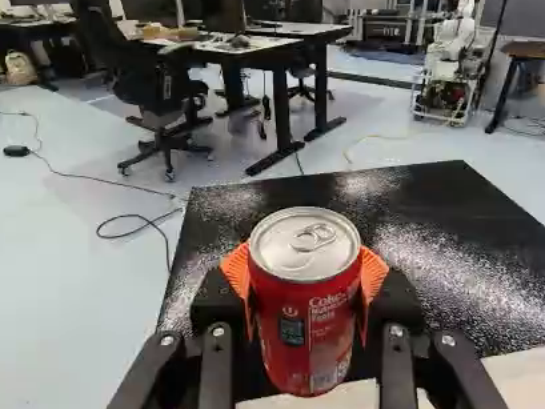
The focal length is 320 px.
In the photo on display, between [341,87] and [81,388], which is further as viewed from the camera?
[341,87]

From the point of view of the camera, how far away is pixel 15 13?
4.54 meters

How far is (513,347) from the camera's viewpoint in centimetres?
26.1

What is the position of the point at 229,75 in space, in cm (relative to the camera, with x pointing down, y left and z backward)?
(-132.6, 42.7, -329.9)

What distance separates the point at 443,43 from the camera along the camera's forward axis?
2473 millimetres

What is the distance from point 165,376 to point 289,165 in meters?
2.18

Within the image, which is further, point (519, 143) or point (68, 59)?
point (68, 59)

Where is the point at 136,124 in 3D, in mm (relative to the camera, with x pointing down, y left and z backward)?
(-750, 1252, -3097)

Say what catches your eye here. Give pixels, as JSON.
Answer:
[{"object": "red drink can", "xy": [305, 339]}]

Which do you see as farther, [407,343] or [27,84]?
[27,84]

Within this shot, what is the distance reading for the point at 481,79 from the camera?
9.092 ft

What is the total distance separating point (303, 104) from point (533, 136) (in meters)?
2.12

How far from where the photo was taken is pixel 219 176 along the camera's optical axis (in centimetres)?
219.7

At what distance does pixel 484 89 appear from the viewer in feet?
9.39

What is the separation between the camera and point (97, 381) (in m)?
1.10

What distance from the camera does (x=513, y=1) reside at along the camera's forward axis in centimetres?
244.9

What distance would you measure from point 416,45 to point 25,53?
566.4cm

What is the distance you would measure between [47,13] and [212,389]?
5.61 meters
